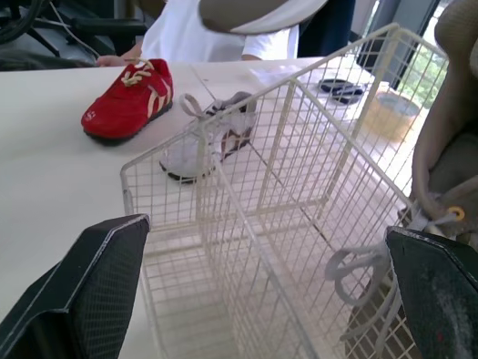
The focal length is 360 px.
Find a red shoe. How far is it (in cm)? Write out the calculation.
Position in the image: (140, 95)
Endpoints: (114, 82), (145, 124)
Size in pixels = sqrt((145 - 114)^2 + (124 - 82)^2) = 52 px
Actual size ≈ 6.9 cm
Depth = focal length * actual size / size in pixels = 360 * 6.9 / 52 = 47.8 cm
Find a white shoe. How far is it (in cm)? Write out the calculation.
Position in the image: (241, 17)
Endpoints: (200, 17), (309, 17)
Size in pixels = 309 - 200 = 109 px
Actual size ≈ 26.3 cm
Depth = focal length * actual size / size in pixels = 360 * 26.3 / 109 = 86.9 cm
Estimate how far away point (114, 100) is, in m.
0.470
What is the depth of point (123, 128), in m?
0.459
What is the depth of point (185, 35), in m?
0.878
